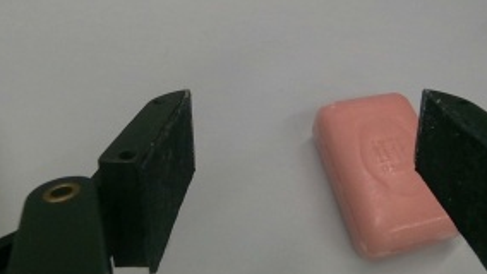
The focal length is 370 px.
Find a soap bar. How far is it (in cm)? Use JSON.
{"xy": [381, 172], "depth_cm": 17.5}
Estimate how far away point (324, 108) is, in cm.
20.0
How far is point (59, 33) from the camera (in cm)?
25.4
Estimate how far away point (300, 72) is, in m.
0.25
